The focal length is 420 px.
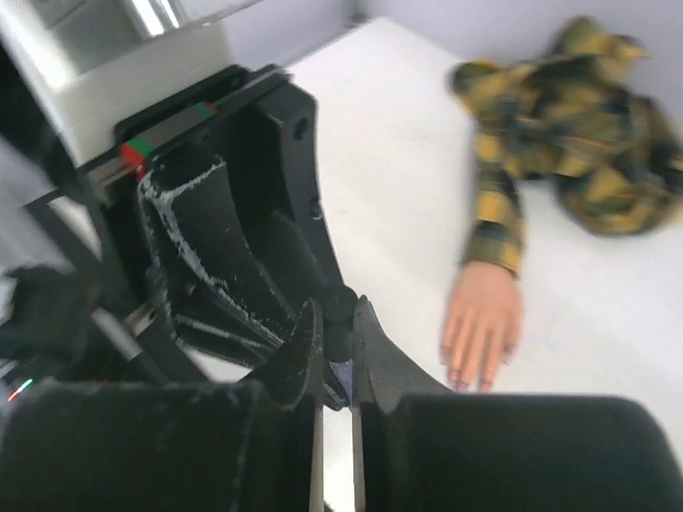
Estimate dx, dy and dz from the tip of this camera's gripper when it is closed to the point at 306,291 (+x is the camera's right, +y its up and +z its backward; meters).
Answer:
(-0.014, 0.005, -0.026)

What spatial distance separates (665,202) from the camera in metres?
0.568

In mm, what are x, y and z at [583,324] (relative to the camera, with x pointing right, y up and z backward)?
(300, -79, -516)

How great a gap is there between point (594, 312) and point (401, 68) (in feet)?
1.720

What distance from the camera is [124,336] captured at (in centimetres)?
46.2

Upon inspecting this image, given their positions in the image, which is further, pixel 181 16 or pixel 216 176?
pixel 216 176

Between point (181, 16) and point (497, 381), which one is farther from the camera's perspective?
point (497, 381)

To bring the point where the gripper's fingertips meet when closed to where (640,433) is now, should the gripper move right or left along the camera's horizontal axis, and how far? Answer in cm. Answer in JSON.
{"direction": "right", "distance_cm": 2.5}

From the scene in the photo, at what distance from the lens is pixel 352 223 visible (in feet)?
1.886

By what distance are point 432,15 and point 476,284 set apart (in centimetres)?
56.6

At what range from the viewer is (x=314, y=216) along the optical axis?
0.162 metres

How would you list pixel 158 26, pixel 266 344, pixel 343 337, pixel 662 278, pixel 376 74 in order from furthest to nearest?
1. pixel 376 74
2. pixel 662 278
3. pixel 266 344
4. pixel 343 337
5. pixel 158 26

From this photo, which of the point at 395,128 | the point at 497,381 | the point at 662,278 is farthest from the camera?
the point at 395,128

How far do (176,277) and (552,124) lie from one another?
581 millimetres

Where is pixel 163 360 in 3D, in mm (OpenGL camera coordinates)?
(-200, -110, -462)

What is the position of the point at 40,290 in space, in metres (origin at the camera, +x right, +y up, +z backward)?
(-0.250, -0.024, -0.341)

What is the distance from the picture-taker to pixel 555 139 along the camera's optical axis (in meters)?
0.546

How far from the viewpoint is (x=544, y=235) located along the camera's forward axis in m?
0.583

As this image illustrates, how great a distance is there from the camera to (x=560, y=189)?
1.978 ft

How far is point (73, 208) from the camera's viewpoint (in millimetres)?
568

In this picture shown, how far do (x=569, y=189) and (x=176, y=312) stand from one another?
1.919 ft

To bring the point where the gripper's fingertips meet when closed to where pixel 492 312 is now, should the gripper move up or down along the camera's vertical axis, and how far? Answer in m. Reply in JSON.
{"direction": "down", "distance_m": 0.041}

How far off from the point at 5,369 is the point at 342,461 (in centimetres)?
37.3

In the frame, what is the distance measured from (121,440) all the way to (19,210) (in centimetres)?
68.3

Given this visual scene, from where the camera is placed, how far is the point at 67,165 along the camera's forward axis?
14.6 centimetres

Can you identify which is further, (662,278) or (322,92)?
(322,92)

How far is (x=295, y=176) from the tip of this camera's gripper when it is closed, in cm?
5.0
